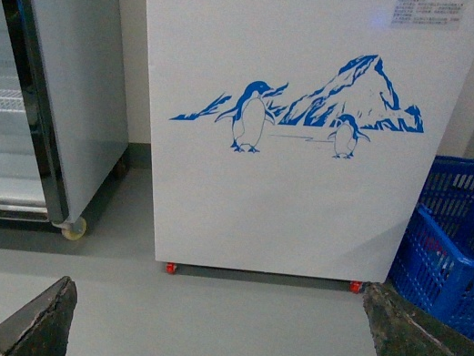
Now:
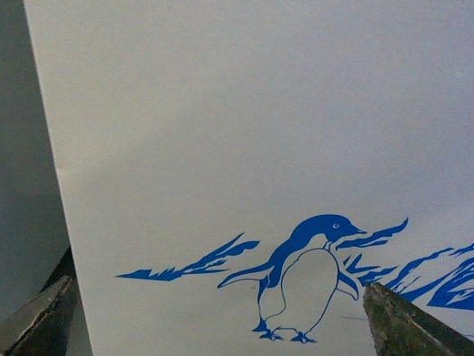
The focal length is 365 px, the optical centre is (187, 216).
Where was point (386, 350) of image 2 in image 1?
on the gripper
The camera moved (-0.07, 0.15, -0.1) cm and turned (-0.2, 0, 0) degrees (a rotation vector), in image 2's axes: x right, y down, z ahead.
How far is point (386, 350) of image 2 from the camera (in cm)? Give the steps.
In image 1: it moves with the camera, so can't triangulate
Estimated depth ≈ 9.0 cm
